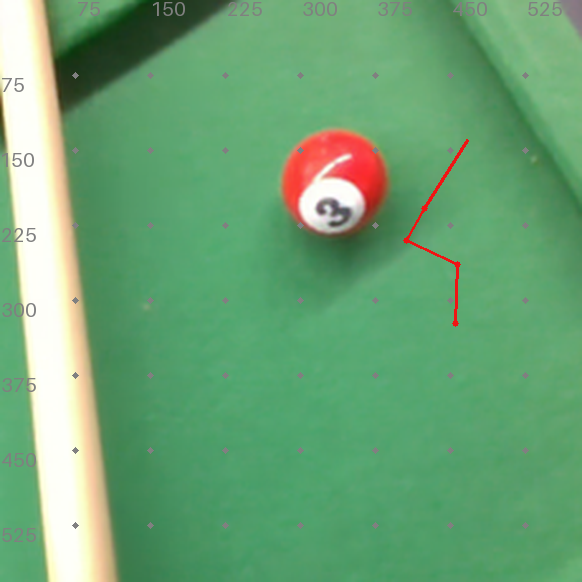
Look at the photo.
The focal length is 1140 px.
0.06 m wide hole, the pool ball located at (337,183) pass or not yes
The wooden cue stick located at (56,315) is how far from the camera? 0.261 m
